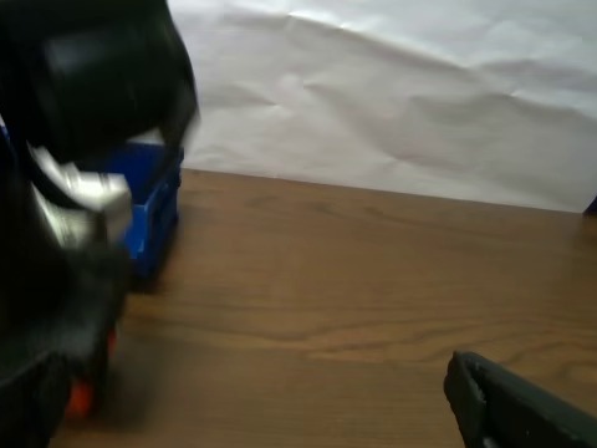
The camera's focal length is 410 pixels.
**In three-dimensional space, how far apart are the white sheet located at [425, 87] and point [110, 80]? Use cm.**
50.4cm

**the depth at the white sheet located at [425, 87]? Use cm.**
55.9cm

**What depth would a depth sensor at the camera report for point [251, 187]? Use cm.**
58.2cm

